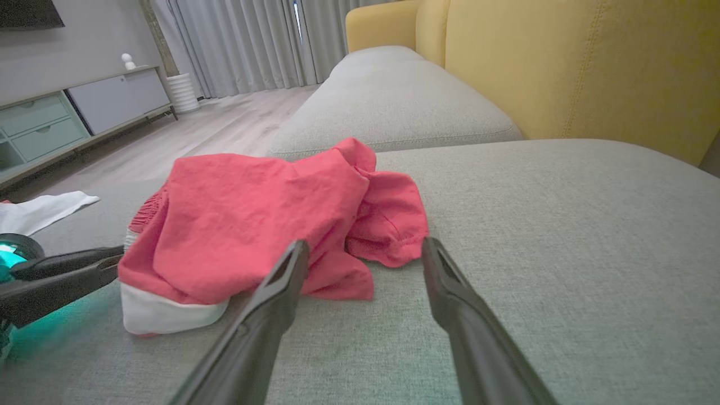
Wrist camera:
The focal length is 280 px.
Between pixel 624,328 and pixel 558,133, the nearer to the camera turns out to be pixel 624,328.
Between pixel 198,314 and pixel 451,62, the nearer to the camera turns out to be pixel 198,314.
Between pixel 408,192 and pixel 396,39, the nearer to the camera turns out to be pixel 408,192.
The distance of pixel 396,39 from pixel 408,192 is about 2654 millimeters.
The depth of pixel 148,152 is 1912 millimeters.
